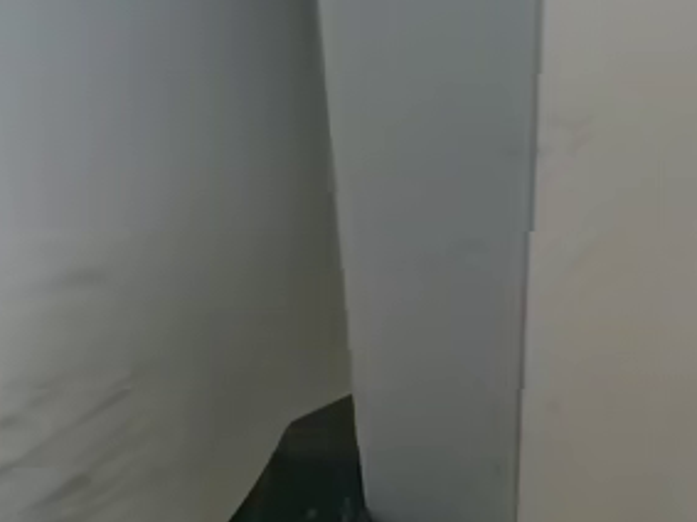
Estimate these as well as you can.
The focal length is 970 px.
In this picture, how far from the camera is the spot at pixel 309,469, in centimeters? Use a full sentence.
The spot at pixel 309,469 is at a depth of 7.4 centimeters.
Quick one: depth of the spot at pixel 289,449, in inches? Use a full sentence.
The range from the camera to the spot at pixel 289,449 is 3.0 inches.
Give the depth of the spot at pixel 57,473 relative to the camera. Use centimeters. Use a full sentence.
From the viewpoint of this photo, the spot at pixel 57,473 is 8.0 centimeters away.
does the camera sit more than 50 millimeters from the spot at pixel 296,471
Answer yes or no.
yes
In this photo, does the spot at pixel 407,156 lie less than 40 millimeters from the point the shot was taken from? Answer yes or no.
no
